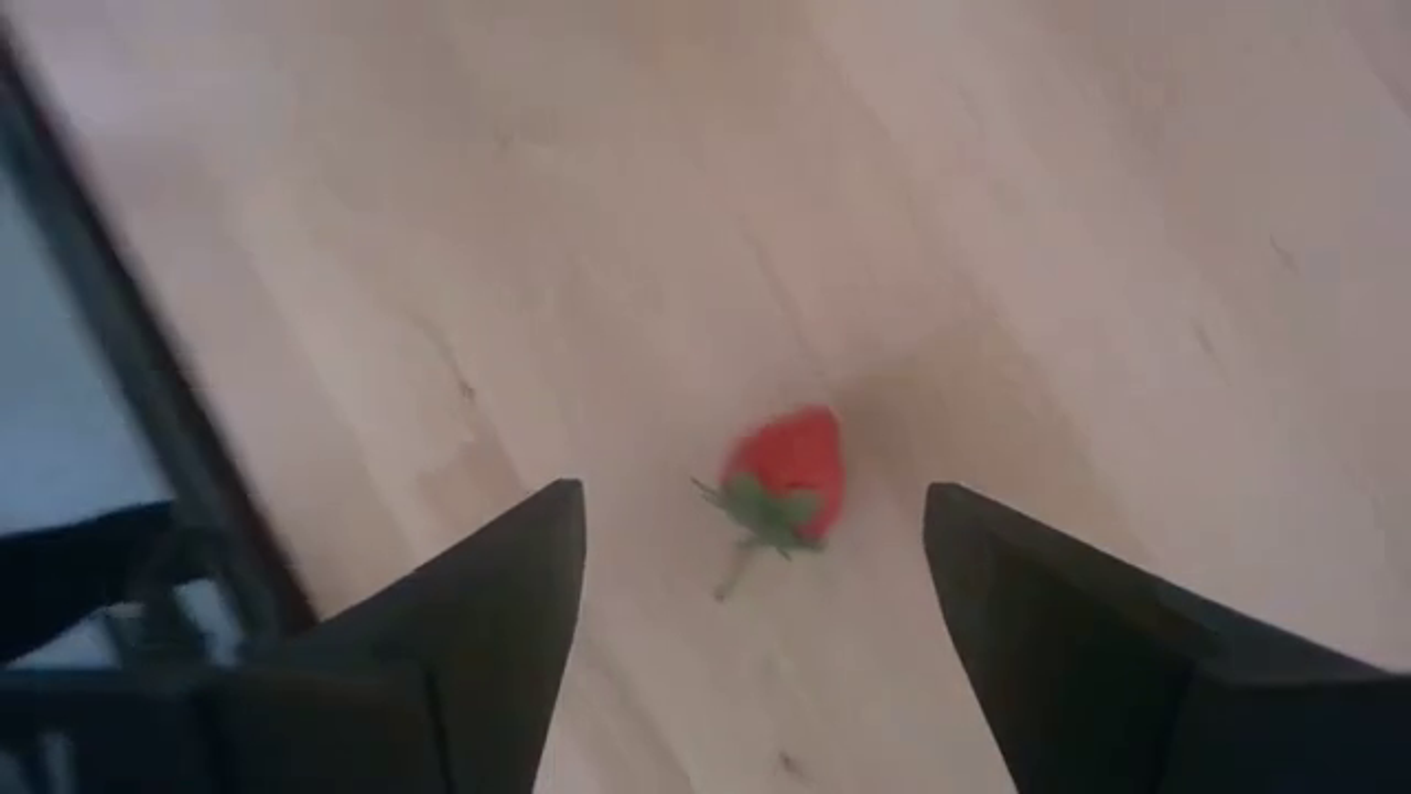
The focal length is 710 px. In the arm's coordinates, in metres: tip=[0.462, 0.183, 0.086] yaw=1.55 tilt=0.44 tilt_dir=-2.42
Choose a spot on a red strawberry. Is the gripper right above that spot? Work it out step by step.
Red strawberry: at (785, 486)
Where the gripper would land: (837, 458)
Gap right in the picture ~ -0.011 m
Gap up in the picture ~ -0.006 m
Picture right, in the arm's axes = (cos(yaw), sin(yaw)) = (cos(1.55), sin(1.55)) = (0.021, 1.000)
Picture up, in the arm's axes = (-sin(yaw), cos(yaw)) = (-1.000, 0.021)
Move = gap right * picture right + gap up * picture up = -0.011 * (0.021, 1.000) + (-0.006) * (-1.000, 0.021) = (0.006, -0.011) m
Target = tip + move = (0.462, 0.183) + (0.006, -0.011) = (0.468, 0.172) m
Length of the move = sqrt(0.006**2 + (-0.011)**2) = 0.013 m
Lined up (within 0.02 m)? 0.013 < 0.02, so yes
